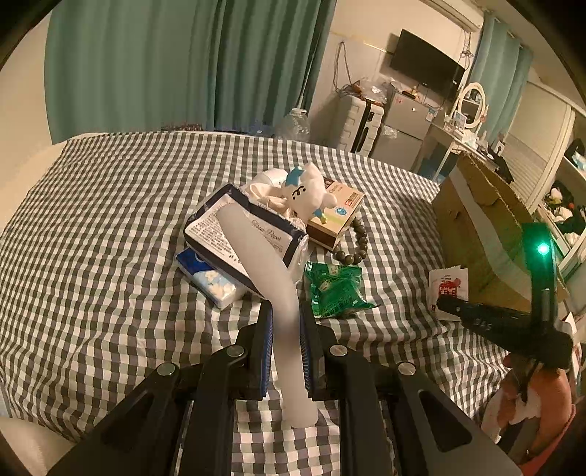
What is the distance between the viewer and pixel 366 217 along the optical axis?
32.4 cm

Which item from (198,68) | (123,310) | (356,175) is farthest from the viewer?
(198,68)

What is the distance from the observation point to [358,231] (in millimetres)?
303

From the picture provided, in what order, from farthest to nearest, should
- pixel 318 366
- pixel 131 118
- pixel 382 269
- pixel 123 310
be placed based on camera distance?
pixel 131 118
pixel 382 269
pixel 123 310
pixel 318 366

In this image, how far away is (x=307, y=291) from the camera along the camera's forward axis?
0.234 meters

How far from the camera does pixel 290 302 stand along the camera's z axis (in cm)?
11.7

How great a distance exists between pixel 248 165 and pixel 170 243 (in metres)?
0.199

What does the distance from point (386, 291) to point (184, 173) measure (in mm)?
339

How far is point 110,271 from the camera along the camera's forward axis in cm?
20.3

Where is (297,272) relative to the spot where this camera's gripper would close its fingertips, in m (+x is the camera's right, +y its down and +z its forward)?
(0.013, -0.013, 0.095)

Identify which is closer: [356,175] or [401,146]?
[356,175]

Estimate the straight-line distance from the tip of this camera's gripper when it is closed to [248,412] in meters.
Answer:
0.102

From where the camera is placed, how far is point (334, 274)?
24.6 centimetres

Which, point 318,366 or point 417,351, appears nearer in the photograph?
point 318,366

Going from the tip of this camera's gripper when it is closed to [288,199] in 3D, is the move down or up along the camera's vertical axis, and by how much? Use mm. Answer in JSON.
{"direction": "up", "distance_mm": 91}

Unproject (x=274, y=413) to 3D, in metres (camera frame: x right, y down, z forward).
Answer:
(-0.008, 0.134, 0.151)

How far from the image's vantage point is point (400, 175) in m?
0.440

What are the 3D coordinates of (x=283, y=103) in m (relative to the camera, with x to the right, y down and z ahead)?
(-0.009, -1.250, 1.643)

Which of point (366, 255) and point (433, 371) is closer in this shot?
point (433, 371)

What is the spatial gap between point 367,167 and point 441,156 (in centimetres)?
161.3

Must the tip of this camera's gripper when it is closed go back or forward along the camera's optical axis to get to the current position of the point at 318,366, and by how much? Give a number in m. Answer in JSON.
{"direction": "back", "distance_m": 0.062}

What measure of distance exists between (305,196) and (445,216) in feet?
0.932

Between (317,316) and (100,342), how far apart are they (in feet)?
0.704

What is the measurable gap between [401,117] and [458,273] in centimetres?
159.6

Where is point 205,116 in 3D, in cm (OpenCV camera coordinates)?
(-67.9, -115.3, 162.3)

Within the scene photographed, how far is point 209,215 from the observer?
23.7 cm

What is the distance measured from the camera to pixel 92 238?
8.78 inches
